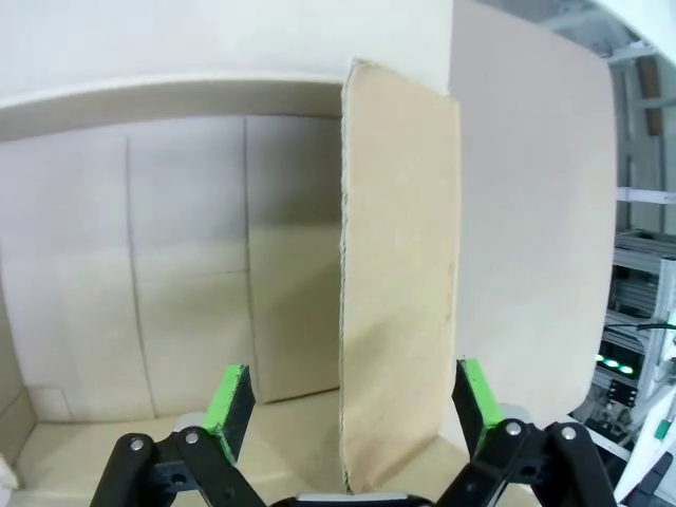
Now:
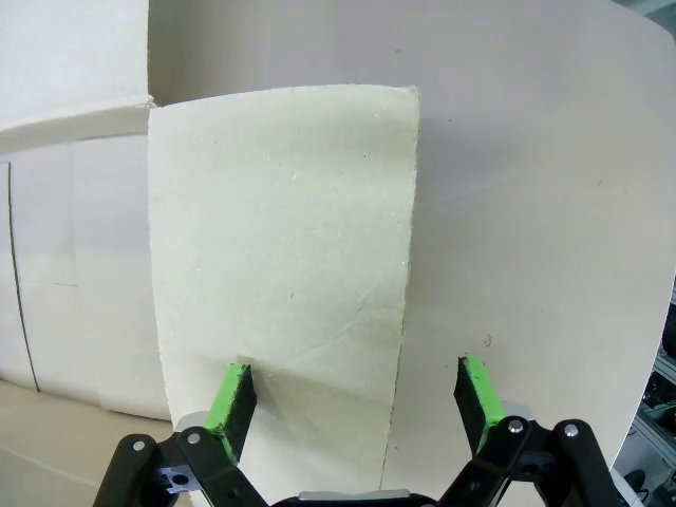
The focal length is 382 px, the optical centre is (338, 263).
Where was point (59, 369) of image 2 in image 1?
[197, 377]
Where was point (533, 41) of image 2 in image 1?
[542, 73]
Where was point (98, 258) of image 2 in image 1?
[272, 236]
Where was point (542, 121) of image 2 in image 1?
[549, 124]
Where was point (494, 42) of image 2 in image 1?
[526, 74]
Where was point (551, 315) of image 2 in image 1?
[561, 244]
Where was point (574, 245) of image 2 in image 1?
[567, 199]
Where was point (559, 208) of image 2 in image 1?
[559, 176]
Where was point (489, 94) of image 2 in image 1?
[526, 107]
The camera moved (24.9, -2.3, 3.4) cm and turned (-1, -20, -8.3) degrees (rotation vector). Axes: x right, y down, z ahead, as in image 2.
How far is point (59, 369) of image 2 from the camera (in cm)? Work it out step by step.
In image 1: (197, 377)
Lens distortion: too large to triangulate
Depth by eye: about 29.1 cm
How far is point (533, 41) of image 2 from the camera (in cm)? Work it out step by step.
In image 1: (542, 73)
Lens distortion: too large to triangulate
Depth by eye: about 23.2 cm
